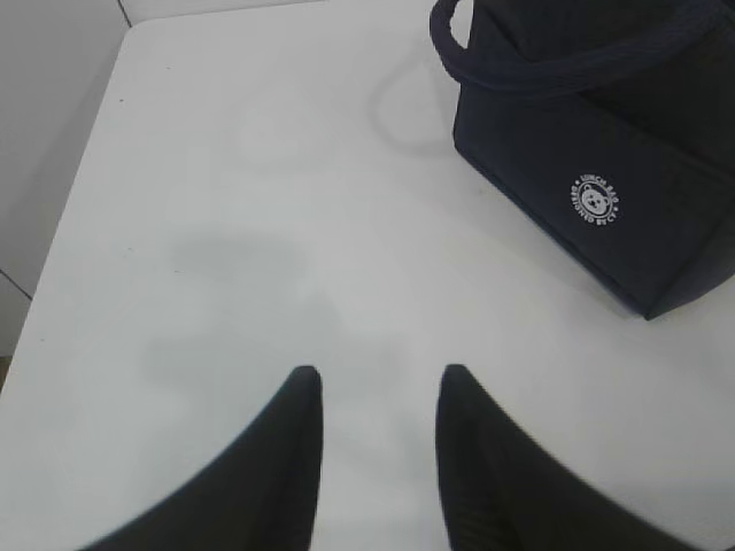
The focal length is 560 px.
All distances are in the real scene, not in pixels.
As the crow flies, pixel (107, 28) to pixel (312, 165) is thirty-three centimetres.
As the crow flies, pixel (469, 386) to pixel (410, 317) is twenty-nine centimetres.
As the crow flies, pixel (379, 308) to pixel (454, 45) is eighteen centimetres.
